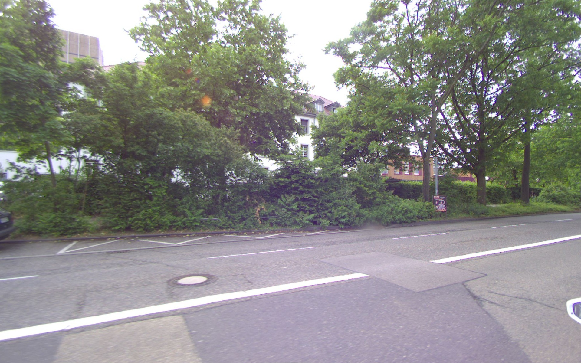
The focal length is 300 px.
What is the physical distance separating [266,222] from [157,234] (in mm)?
4106

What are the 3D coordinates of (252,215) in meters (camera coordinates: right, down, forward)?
(-1.64, 1.26, 12.27)

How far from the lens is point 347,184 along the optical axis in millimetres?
14154

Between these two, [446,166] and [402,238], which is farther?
[446,166]

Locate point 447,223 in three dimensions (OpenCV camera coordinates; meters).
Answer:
(7.13, 1.76, 13.70)

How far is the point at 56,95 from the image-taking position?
10.2 m

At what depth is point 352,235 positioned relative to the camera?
34.0 feet

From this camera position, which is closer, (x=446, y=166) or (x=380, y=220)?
(x=380, y=220)

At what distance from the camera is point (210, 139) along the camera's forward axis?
451 inches

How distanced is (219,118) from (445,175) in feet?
47.8

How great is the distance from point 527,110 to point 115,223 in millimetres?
25817

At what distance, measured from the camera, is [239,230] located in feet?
37.4

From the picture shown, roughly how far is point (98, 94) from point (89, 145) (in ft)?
8.50

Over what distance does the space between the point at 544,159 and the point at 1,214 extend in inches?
1801

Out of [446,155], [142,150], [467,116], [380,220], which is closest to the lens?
[142,150]

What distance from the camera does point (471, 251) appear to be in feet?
22.1

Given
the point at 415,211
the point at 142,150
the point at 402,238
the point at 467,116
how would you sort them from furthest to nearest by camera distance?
the point at 467,116
the point at 415,211
the point at 142,150
the point at 402,238

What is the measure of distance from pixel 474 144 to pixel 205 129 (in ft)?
58.4

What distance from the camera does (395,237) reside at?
926 centimetres

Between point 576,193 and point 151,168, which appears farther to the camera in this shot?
point 576,193

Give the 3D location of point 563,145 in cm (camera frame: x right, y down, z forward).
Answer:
(2994, -401, 3289)

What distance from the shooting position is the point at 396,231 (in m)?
11.0

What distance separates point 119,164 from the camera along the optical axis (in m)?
10.5
